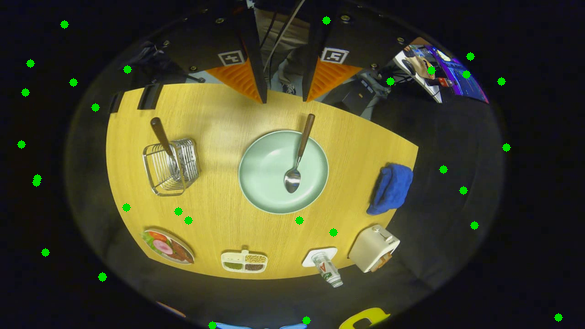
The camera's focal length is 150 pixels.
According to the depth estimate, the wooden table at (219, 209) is 33 cm from the camera.
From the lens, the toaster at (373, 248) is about 40 cm away.
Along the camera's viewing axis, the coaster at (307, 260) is 47 cm out.
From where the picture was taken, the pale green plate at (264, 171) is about 34 cm away.
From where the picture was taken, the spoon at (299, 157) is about 33 cm away.
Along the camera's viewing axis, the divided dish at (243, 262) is 38 cm out.
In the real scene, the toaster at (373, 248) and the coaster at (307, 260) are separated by 27 cm, point to point.
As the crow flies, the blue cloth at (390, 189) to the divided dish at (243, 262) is 57 cm.
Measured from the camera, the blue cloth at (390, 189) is 39 cm away.
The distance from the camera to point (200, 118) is 27 cm.
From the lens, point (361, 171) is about 42 cm away.
